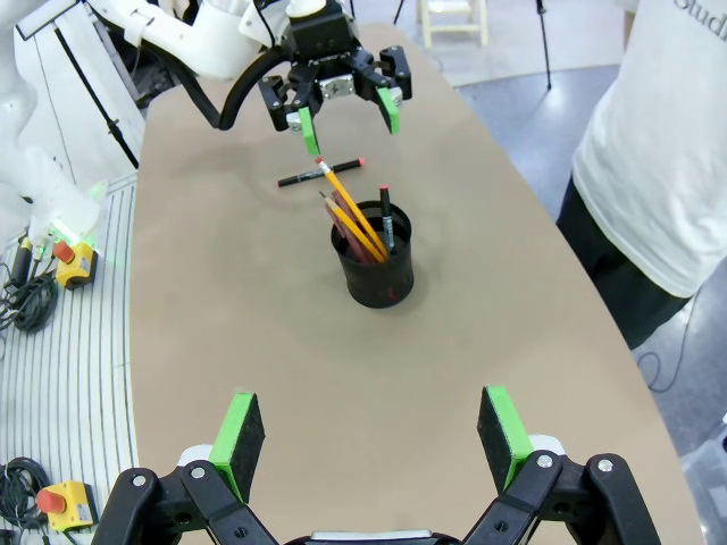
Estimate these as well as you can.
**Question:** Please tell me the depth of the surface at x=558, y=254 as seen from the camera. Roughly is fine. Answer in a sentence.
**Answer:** The range from the camera to the surface at x=558, y=254 is 19 inches.

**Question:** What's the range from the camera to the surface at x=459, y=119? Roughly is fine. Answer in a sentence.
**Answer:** From where the picture was taken, the surface at x=459, y=119 is about 25 inches away.

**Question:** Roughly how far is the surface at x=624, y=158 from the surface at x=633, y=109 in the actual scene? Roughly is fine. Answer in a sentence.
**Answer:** The straight-line distance between the surface at x=624, y=158 and the surface at x=633, y=109 is 3 inches.

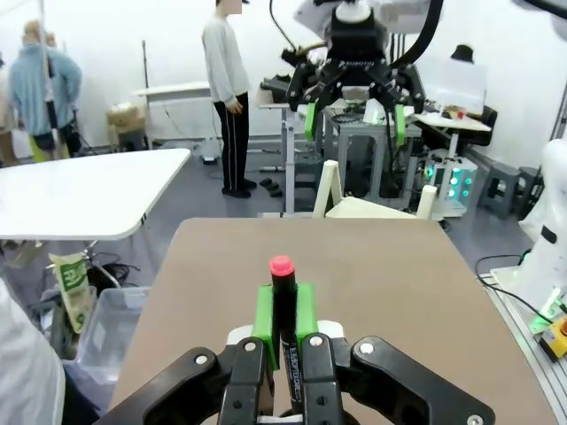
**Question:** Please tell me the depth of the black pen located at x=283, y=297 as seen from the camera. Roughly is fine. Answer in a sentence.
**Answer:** The range from the camera to the black pen located at x=283, y=297 is 6 inches.

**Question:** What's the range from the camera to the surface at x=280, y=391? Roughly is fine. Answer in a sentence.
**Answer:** From where the picture was taken, the surface at x=280, y=391 is about 14 inches away.

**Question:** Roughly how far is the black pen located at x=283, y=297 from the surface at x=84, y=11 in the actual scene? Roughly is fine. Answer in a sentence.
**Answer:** The straight-line distance between the black pen located at x=283, y=297 and the surface at x=84, y=11 is 170 inches.

